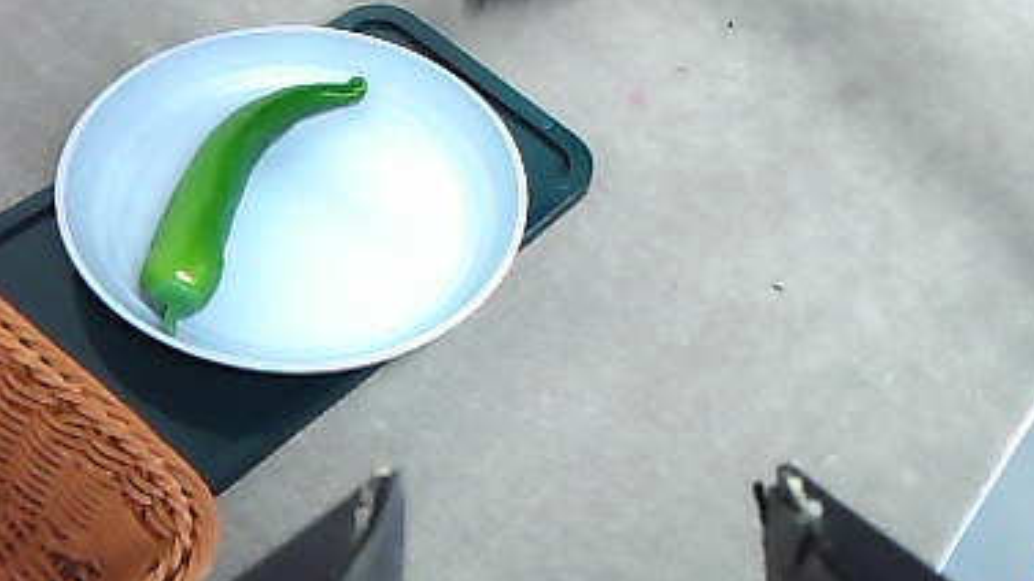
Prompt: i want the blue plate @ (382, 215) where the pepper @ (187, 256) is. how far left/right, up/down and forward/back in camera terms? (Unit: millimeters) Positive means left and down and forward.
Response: [+72, +19, -59]

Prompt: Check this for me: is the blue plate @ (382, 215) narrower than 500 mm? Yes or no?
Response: Yes

